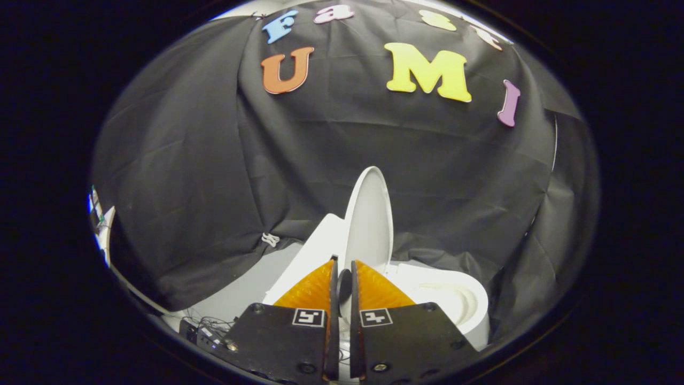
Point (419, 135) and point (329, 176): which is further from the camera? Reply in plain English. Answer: Farther: point (329, 176)
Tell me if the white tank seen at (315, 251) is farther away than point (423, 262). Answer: Nope.
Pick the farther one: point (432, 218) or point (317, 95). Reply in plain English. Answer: Point (432, 218), I'd say.
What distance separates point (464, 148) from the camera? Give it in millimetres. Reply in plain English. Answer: Point (464, 148) sits about 660 millimeters away.
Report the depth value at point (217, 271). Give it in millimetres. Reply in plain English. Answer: 748 millimeters or so.
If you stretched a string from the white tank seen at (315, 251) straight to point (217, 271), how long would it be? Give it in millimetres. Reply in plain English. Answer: I get 936 millimeters.
